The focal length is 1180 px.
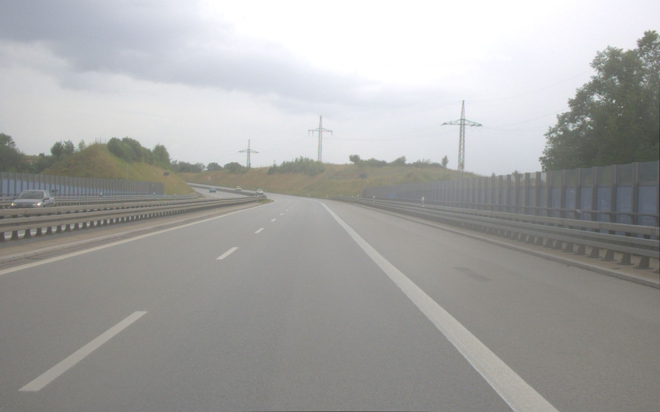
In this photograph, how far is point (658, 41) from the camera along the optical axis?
46.1 m

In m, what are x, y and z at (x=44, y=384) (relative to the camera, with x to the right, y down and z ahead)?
(-2.20, 1.41, 9.17)

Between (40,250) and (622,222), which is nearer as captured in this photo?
(40,250)

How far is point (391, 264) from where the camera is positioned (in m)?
24.7

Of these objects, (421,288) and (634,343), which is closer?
(634,343)

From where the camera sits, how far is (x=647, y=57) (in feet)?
149

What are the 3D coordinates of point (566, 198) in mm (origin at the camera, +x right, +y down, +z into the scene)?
(7496, -99, 36995)

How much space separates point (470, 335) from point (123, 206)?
1325 inches

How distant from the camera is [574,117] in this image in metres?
48.6

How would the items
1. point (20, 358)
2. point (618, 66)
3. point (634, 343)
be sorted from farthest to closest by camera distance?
point (618, 66)
point (634, 343)
point (20, 358)

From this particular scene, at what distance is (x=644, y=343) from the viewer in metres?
12.0

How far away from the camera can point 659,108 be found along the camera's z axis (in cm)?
4453

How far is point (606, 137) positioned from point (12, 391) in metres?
40.5

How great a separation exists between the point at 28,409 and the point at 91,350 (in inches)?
119

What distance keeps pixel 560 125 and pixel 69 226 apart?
2202cm

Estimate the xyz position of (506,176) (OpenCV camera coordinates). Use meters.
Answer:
(7.49, -1.06, 49.46)

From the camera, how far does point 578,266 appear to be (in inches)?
972

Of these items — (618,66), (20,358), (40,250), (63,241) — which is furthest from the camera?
(618,66)

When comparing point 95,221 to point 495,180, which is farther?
point 495,180

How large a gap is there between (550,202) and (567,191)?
2.47 metres

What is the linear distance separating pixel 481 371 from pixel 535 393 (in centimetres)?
114

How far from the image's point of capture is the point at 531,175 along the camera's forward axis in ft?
143

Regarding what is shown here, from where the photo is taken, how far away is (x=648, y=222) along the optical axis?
27.5 metres
